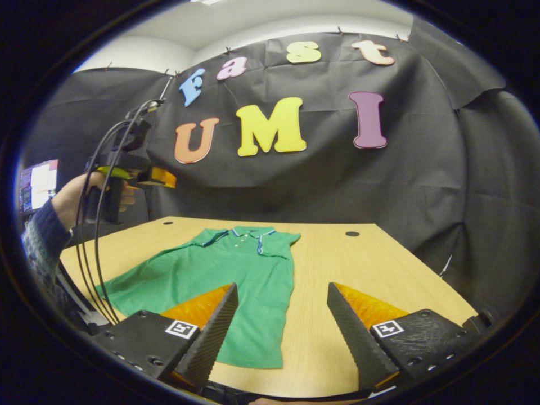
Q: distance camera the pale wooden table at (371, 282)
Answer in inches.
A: 11.8 inches
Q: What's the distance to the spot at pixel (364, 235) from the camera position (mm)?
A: 578 millimetres
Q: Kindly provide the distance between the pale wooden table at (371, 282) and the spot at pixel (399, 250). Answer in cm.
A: 21.4 centimetres
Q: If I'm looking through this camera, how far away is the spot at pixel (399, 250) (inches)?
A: 16.5 inches
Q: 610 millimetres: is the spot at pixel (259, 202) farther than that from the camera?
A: Yes
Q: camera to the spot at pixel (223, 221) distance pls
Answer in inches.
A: 34.1 inches
